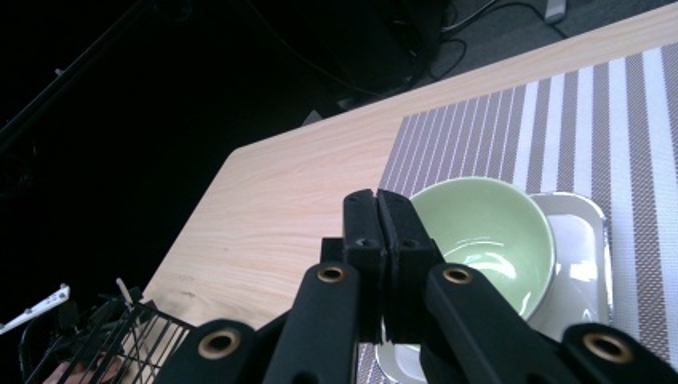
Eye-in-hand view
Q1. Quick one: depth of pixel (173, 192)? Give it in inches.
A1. roughly 51.4 inches

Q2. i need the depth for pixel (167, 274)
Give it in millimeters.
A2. roughly 652 millimeters

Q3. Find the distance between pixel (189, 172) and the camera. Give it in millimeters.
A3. roughly 1355 millimeters

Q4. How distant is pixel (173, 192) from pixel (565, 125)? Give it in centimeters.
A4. roughly 129.8 centimeters

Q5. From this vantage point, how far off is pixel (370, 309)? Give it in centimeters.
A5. roughly 8.0 centimeters

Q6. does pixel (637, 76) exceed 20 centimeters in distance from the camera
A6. yep

